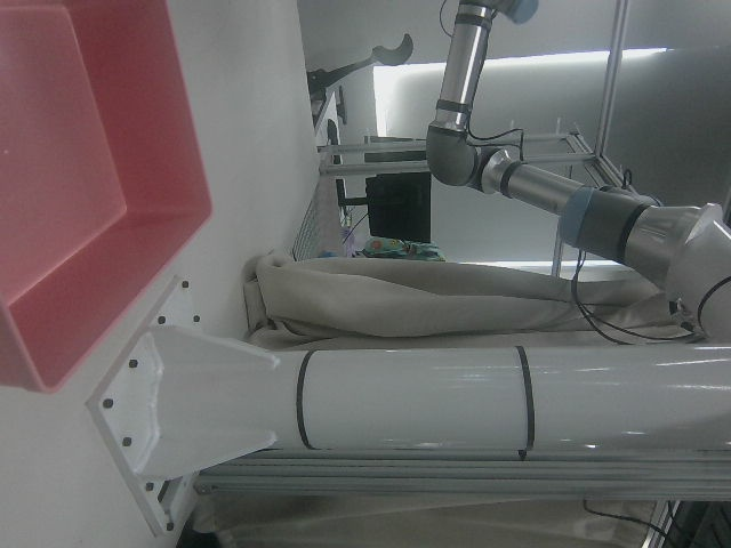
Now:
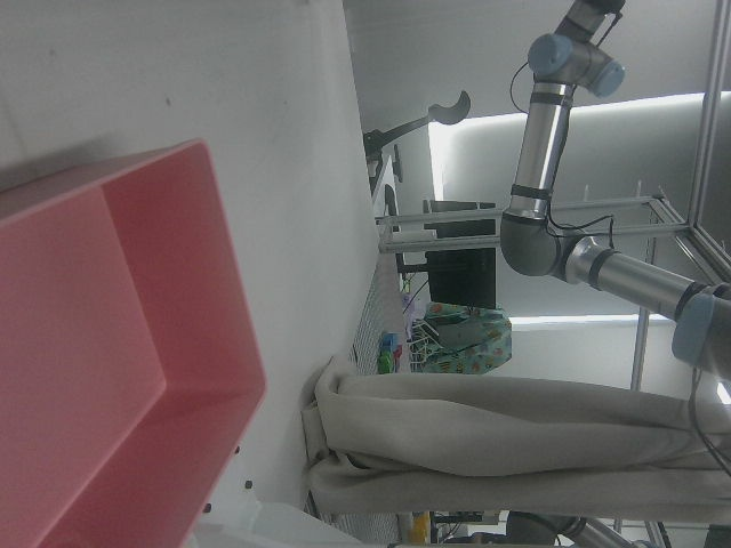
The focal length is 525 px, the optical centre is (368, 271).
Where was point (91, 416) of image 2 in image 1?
[69, 207]
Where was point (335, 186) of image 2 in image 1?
[276, 96]
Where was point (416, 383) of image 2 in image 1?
[345, 265]
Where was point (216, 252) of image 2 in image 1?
[170, 84]
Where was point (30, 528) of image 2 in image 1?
[24, 273]
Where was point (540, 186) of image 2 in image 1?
[462, 101]
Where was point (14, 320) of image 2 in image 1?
[10, 107]
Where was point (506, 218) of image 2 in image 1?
[432, 130]
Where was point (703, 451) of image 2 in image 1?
[580, 317]
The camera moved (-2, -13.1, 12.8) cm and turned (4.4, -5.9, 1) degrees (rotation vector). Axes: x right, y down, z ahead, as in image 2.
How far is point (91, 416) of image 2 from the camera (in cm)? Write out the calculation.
In image 1: (69, 207)
Lens distortion: small
With the camera's turn undone = (69, 207) rotated by (-4.4, 5.9, -1) degrees = (138, 254)
Disparity in y = 254 - 416 = -162 px
Pixels from centre = 254 - 271 = -17 px
Depth = (focal length * move down - pixels from centre * move ahead) / disparity = (525 * (-13.1) - (-17) * 12.8) / (-162) = (-6877.5 - (-217.6)) / (-162) = -6659.9 / (-162) = 41.1 cm
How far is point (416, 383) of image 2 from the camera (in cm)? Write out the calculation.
In image 1: (345, 265)
Lens distortion: small
With the camera's turn undone = (345, 265) rotated by (-4.4, 5.9, -1) degrees = (399, 305)
Disparity in y = 305 - 383 = -78 px
Pixels from centre = 305 - 271 = 34 px
Depth = (focal length * move down - pixels from centre * move ahead) / disparity = (525 * (-13.1) - 34 * 12.8) / (-78) = (-6877.5 - 435.2) / (-78) = -7312.7 / (-78) = 93.8 cm
